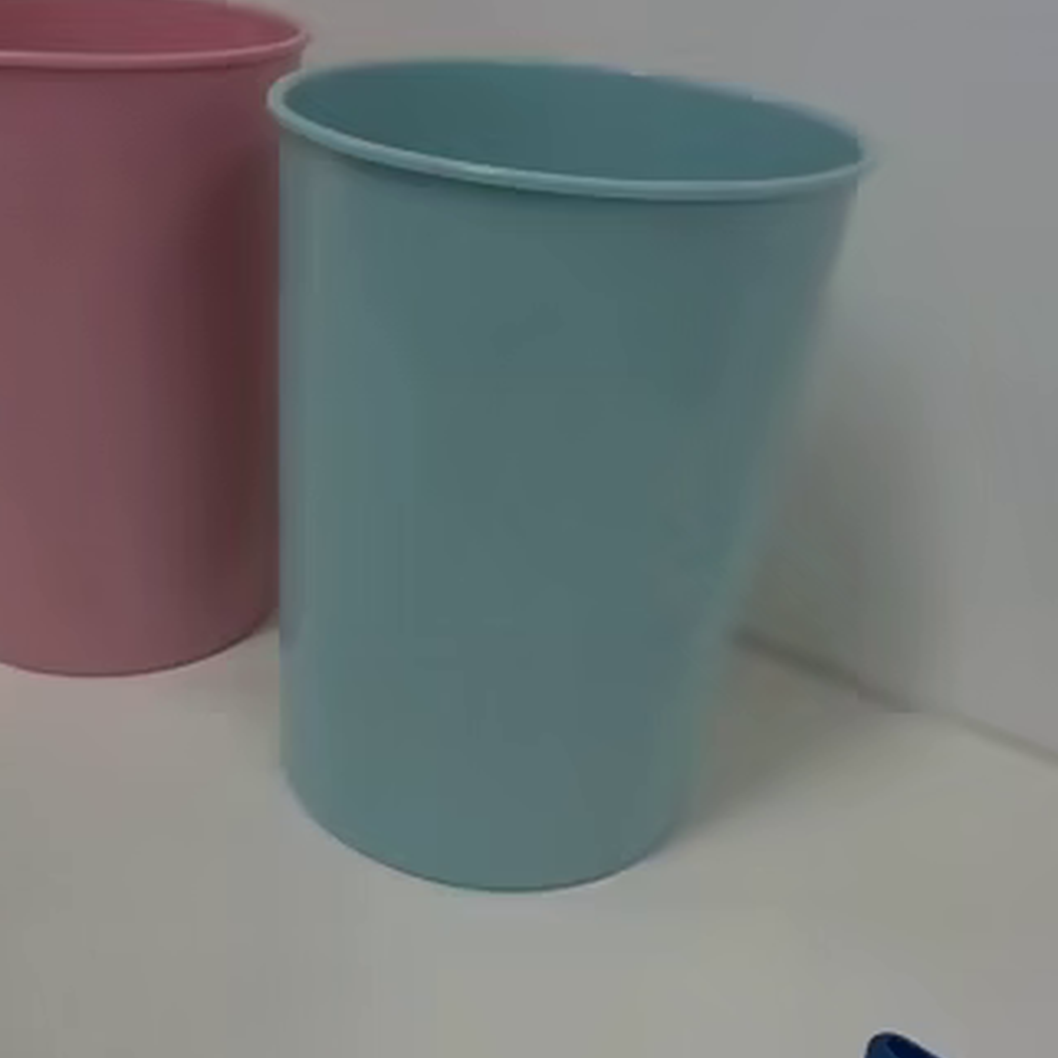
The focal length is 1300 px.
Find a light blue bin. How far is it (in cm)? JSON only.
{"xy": [533, 402], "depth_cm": 32.1}
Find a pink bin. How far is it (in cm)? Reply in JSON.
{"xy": [73, 257], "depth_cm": 41.1}
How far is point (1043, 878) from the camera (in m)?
0.444
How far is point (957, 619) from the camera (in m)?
0.496
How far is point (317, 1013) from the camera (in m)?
0.374
